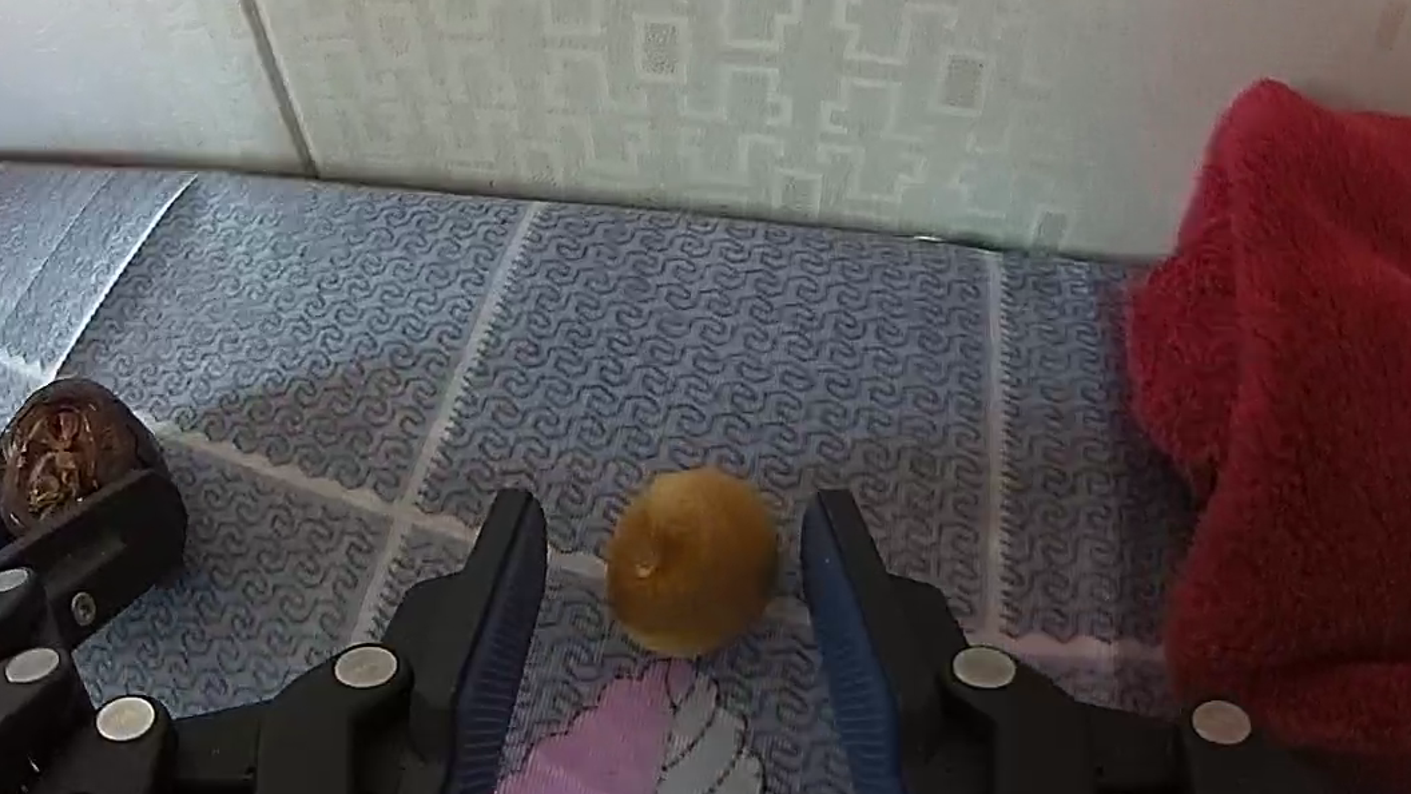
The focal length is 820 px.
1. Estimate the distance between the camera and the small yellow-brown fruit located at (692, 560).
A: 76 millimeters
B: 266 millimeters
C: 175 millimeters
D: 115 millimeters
D: 115 millimeters
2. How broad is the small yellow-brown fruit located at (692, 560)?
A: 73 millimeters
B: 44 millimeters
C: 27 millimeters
C: 27 millimeters
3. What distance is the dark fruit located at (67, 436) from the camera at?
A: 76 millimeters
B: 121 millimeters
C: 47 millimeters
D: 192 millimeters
B: 121 millimeters
